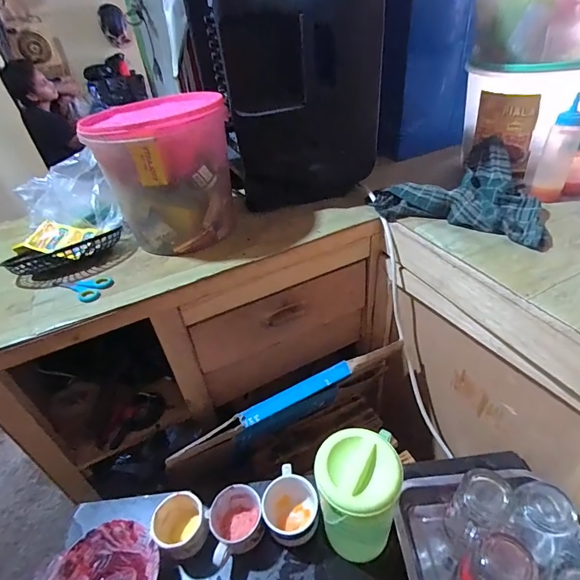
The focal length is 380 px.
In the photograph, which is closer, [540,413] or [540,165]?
[540,413]

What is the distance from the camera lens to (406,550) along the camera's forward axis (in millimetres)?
542

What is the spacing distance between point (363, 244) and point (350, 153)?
9.05 inches

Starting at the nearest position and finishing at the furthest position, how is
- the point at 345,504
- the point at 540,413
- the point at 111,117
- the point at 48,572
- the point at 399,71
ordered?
the point at 345,504 < the point at 48,572 < the point at 540,413 < the point at 111,117 < the point at 399,71

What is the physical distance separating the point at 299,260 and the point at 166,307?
271mm

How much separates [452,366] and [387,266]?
0.249m

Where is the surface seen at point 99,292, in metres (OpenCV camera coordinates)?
(-0.339, 0.004, 0.675)

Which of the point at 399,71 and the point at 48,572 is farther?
the point at 399,71

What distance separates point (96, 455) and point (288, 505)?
41.4 centimetres

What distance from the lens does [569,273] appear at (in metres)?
0.590

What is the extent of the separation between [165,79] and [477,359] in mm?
1439

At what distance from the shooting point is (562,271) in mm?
595

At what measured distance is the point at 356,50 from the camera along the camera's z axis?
75.7 centimetres

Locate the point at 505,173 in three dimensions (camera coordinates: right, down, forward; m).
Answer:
(0.443, -0.240, 0.777)

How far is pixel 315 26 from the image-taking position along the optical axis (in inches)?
27.59

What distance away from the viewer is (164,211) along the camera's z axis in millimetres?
717

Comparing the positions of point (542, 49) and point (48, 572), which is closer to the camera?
point (48, 572)

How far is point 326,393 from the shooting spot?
0.855 metres

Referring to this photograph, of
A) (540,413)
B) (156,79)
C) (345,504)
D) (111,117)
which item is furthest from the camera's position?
(156,79)

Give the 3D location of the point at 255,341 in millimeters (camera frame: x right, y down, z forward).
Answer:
(-78, 117, 853)

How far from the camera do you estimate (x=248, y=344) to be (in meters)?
0.843

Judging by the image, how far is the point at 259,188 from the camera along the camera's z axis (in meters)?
0.850

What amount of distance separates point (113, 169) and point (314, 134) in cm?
41.9
